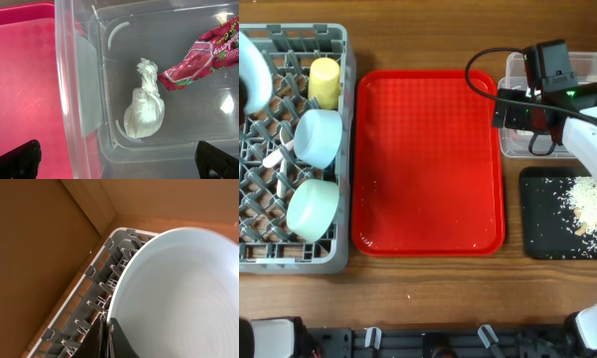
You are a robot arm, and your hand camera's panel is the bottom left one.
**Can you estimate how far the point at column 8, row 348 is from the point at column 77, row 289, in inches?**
Straight line: 12.1 in.

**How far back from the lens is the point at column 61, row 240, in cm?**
The depth is 52.6 cm.

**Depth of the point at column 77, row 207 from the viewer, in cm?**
About 53.8 cm.

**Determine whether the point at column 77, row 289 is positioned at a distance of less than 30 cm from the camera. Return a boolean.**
False

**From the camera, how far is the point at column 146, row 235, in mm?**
It's 411 mm away.

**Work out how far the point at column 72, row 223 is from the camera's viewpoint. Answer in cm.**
53.9 cm or so.

